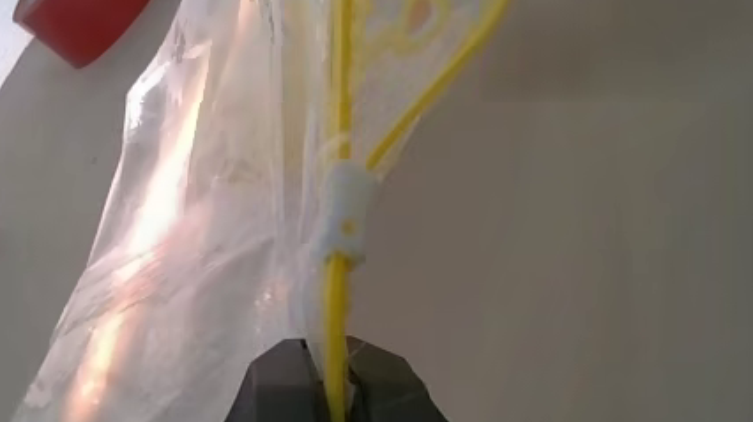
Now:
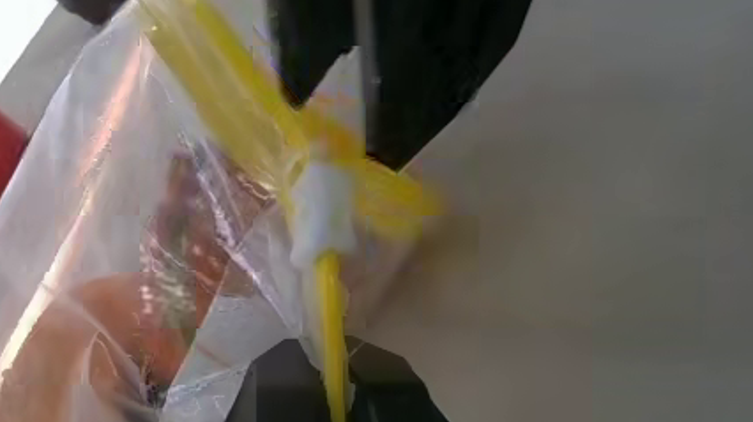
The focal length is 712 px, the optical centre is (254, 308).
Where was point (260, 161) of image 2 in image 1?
moved
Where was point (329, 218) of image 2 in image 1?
moved
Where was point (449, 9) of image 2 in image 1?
out of view
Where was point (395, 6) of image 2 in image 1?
out of view
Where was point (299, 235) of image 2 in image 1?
moved
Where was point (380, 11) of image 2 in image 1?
out of view
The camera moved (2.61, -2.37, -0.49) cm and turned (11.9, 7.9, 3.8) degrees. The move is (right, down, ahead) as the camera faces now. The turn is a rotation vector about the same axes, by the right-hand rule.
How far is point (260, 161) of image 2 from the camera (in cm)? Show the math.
Same point in image 1: it moved, so can't triangulate
Depth ≈ 12.0 cm
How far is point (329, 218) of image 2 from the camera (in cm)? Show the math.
Same point in image 1: it moved, so can't triangulate
Depth ≈ 9.3 cm
